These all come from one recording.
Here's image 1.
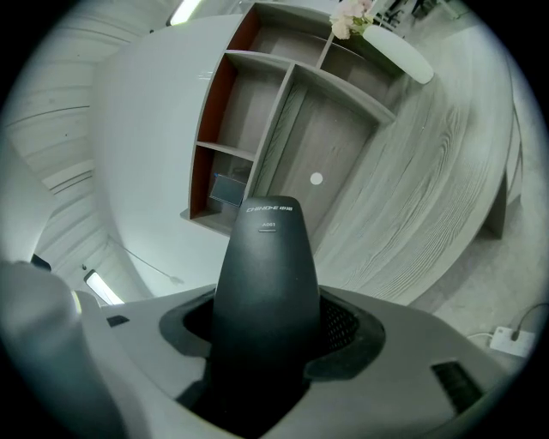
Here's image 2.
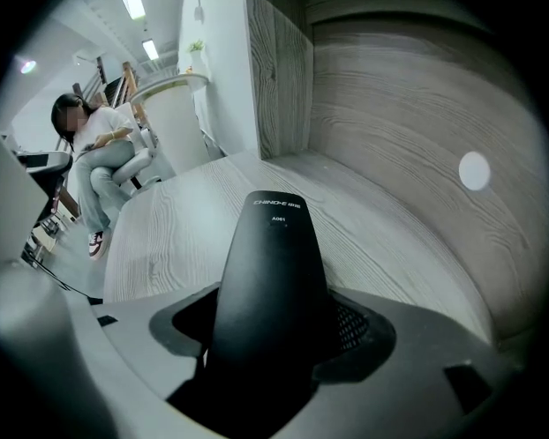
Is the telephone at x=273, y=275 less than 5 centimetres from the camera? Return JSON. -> {"estimate": false}
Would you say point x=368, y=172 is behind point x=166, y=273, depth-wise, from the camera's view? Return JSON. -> {"estimate": true}
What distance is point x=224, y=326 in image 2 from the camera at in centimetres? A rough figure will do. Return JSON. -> {"estimate_cm": 6}
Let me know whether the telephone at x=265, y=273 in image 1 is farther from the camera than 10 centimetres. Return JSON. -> {"estimate": false}
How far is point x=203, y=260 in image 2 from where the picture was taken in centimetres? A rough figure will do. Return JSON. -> {"estimate_cm": 13}
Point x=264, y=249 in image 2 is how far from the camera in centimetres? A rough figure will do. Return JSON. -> {"estimate_cm": 9}
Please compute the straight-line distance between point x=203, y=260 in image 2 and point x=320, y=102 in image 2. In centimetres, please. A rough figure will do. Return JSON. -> {"estimate_cm": 34}
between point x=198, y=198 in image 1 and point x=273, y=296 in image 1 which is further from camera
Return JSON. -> {"estimate": "point x=198, y=198 in image 1"}
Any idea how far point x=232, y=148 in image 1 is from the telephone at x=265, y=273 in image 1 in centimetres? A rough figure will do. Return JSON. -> {"estimate_cm": 45}
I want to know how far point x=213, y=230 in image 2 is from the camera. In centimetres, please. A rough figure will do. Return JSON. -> {"estimate_cm": 15}
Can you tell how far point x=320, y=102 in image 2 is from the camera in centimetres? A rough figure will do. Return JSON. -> {"estimate_cm": 21}
